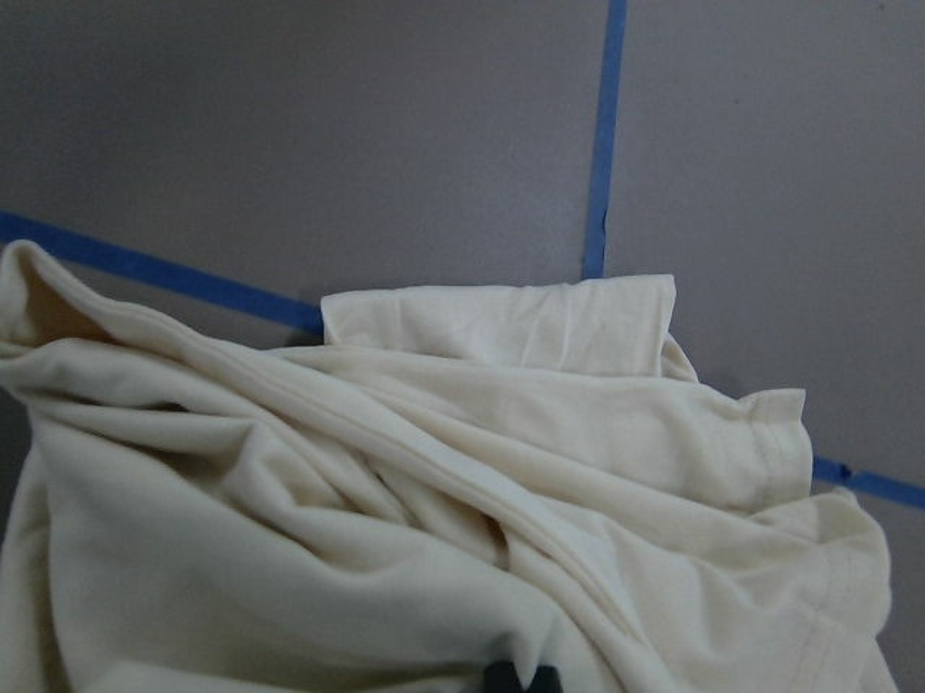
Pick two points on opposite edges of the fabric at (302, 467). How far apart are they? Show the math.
Physical span ≈ 26.8 cm
Endpoints: (25, 467), (810, 467)
Span in the image = 810 - 25 = 785 px
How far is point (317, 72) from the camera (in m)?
0.272
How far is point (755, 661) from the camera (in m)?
0.215
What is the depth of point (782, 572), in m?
0.232
